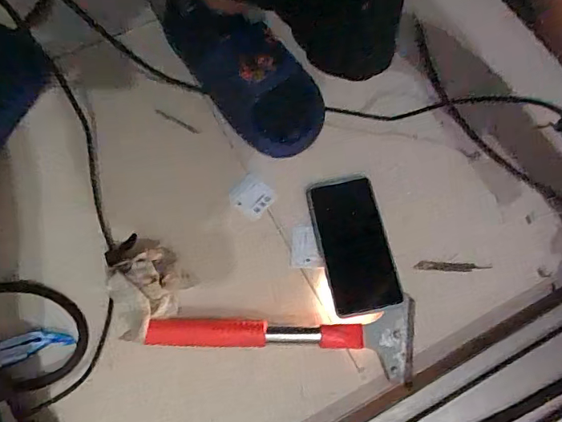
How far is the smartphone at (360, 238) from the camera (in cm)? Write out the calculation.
Opposite edges: (335, 180), (372, 313)
True span across the view ≈ 16.1 cm
Span in the image = √((372 − 335)² + (313 − 180)²) = 138 px
Focal length ≈ 460 px
Depth = focal length × true span / span in the image = 460 × 16.1 / 138 = 53.7 cm
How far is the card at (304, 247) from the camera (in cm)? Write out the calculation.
Opposite edges: (306, 225), (306, 268)
True span across the view ≈ 5.2 cm
Span in the image = 268 − 225 = 43 px
Depth = focal length × true span / span in the image = 460 × 5.2 / 43 = 55.6 cm
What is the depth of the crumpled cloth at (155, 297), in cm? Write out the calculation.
Opposite edges: (117, 336), (188, 273)
True span across the view ≈ 10.3 cm
Span in the image = √((188 − 117)² + (336 − 273)²) = 95 px
Depth = focal length × true span / span in the image = 460 × 10.3 / 95 = 49.9 cm
